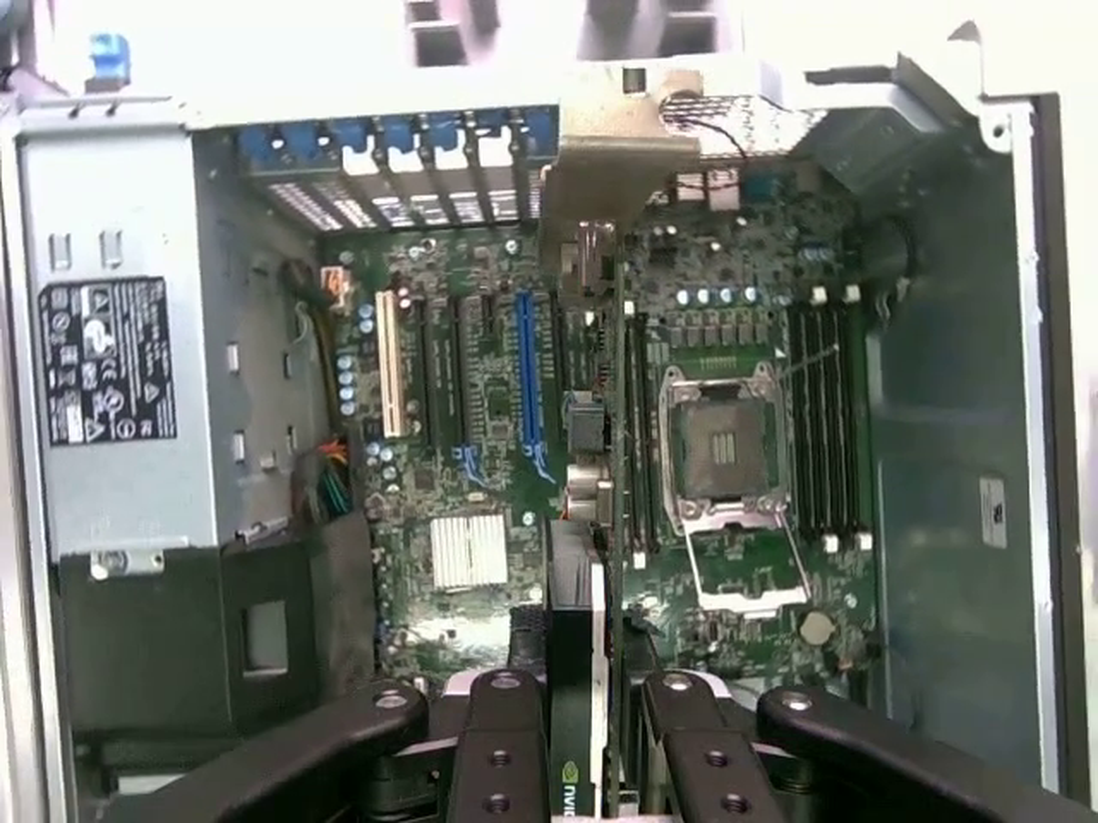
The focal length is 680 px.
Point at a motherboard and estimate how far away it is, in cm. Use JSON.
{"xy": [474, 376], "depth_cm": 41.0}
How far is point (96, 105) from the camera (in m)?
0.26
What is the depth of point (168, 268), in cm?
26.4
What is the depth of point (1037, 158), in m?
0.26
